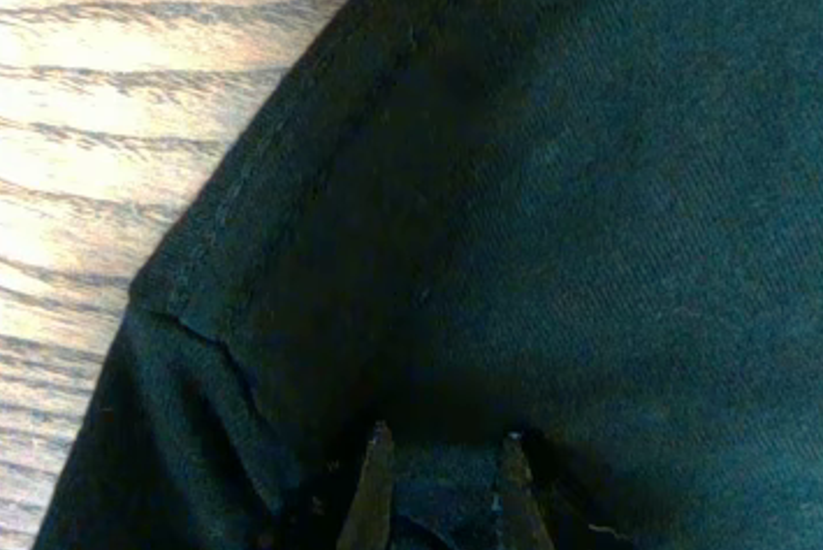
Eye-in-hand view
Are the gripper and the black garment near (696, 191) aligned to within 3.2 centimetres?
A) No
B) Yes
A) No
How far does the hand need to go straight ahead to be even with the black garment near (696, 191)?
1.1 centimetres
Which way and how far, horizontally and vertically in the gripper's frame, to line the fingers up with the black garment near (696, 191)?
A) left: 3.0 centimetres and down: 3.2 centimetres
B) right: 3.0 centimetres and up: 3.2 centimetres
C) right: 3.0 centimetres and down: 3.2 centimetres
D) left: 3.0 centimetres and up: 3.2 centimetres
B) right: 3.0 centimetres and up: 3.2 centimetres
